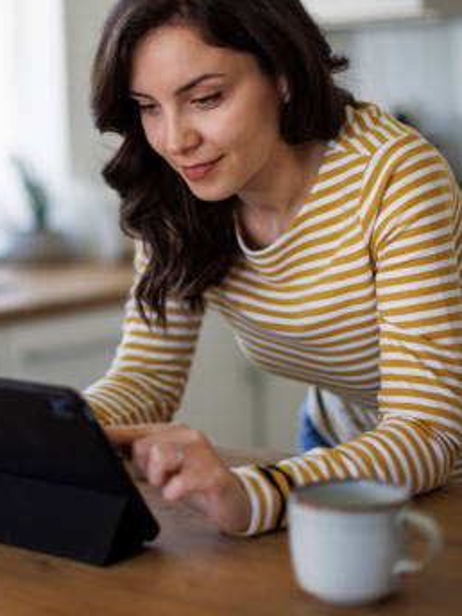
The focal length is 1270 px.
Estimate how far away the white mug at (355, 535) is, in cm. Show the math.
Endpoints: (289, 541), (443, 541)
True size ≈ 11.9 cm
Size in pixels = 443 - 289 = 154 px
Depth = focal length · true size / size in pixels = 1270 · 11.9 / 154 = 98.1 cm
